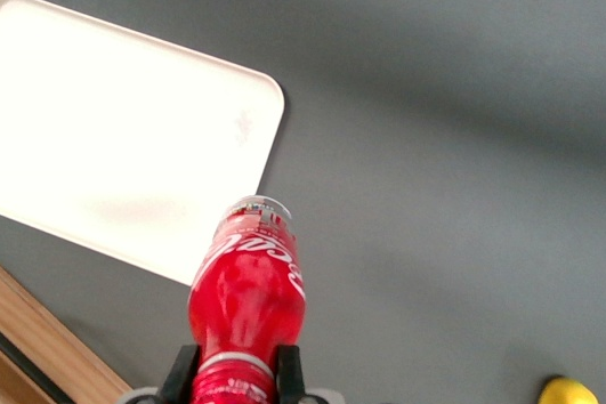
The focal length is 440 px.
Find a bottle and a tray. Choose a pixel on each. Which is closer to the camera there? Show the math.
Bottle: at (248, 296), depth ≈ 13.9 cm
Tray: at (113, 138), depth ≈ 52.8 cm
Comparison: 13.9 < 52.8
Answer: bottle
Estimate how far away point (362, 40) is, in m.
0.484
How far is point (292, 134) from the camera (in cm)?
50.8
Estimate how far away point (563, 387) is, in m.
0.504
